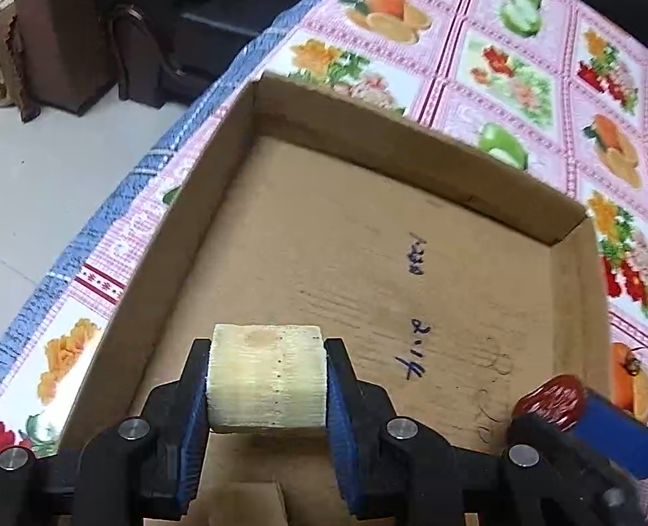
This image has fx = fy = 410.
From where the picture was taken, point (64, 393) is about 13.7 cm away.
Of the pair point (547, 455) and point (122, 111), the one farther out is point (122, 111).
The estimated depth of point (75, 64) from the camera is 99.3 cm.
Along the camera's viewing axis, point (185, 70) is 105.5 cm out.
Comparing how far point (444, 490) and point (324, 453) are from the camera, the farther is point (324, 453).
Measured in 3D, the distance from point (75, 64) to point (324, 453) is 132.6 cm.
